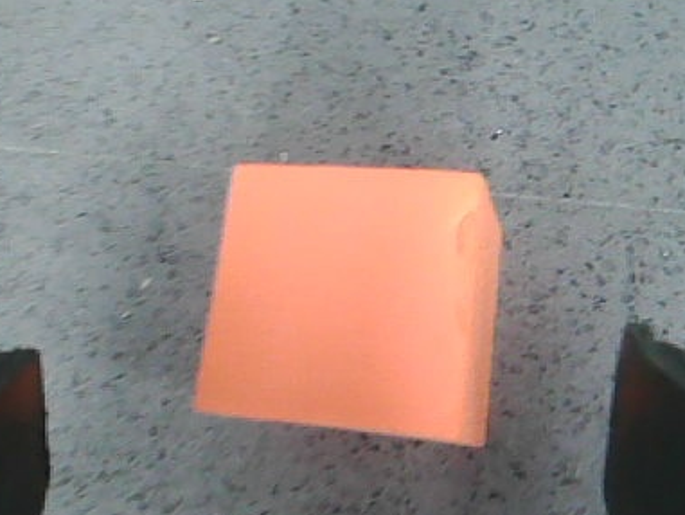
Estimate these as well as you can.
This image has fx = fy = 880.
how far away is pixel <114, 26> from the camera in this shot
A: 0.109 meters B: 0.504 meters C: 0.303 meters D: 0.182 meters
C
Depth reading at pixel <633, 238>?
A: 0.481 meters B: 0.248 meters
B
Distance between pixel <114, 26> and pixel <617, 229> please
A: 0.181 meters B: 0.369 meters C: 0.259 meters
A
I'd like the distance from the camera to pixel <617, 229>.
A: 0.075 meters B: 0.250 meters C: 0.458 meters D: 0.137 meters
B
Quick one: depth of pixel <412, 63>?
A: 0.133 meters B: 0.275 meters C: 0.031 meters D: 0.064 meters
B
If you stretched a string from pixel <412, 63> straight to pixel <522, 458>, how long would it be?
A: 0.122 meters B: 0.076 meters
A
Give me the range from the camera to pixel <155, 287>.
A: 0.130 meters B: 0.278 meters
B
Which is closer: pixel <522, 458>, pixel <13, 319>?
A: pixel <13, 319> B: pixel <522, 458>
B
